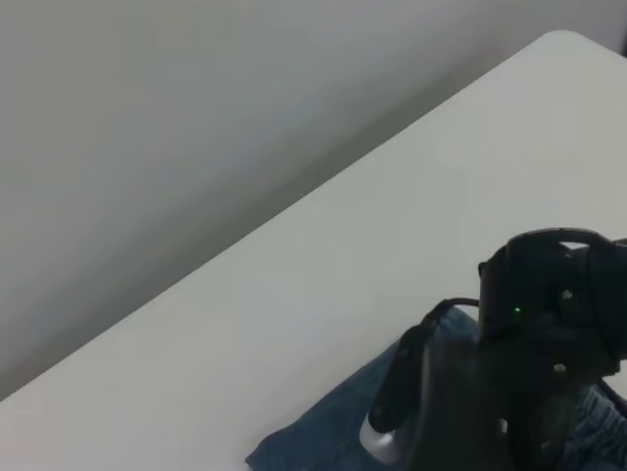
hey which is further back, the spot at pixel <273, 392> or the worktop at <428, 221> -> The worktop at <428, 221>
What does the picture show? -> A dark blue cloth lies on a plain white surface beside a grey area, with a black gripper in the lower right.
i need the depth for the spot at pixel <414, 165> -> ~85.5 cm
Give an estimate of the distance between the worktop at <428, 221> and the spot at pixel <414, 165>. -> ~8.0 cm
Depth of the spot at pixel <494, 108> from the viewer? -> ~90.3 cm
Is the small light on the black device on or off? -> On, glowing green
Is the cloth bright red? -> No, the cloth is dark blue.
